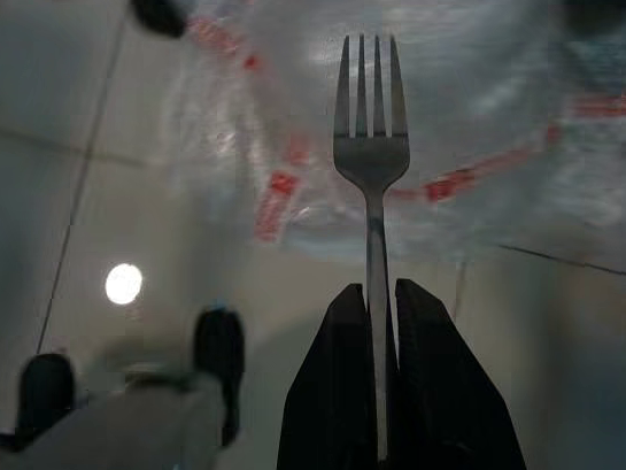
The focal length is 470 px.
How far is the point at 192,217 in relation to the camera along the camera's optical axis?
0.66m

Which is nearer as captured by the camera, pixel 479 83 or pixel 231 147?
pixel 479 83

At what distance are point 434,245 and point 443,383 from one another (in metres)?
0.58

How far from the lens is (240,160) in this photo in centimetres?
63.4

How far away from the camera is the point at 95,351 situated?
658 mm

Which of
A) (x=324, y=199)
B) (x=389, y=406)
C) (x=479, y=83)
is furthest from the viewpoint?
(x=324, y=199)

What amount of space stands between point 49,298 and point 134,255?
0.448ft

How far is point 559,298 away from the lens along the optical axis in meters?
0.73

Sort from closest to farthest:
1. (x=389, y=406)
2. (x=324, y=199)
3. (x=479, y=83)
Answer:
(x=389, y=406)
(x=479, y=83)
(x=324, y=199)

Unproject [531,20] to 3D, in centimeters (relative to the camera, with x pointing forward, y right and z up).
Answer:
(39.7, 19.2, 18.9)

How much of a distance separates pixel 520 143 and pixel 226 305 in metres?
0.43

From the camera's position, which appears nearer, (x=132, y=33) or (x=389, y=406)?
(x=389, y=406)

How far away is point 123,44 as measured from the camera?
686 mm

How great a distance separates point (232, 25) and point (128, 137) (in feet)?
0.71

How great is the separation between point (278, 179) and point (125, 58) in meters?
0.30

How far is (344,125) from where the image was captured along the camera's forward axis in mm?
140

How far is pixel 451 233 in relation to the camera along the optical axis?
614 mm

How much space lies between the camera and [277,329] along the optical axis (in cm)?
66.1

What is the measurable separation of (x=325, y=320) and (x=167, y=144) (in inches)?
24.63

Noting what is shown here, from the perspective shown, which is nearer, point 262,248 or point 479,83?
point 479,83

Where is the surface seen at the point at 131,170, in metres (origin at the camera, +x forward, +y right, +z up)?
(0.667, -0.258, 0.092)

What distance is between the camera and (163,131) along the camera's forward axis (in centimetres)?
66.1

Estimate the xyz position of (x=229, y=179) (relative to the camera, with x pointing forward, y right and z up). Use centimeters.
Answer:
(64.0, -11.4, 7.6)
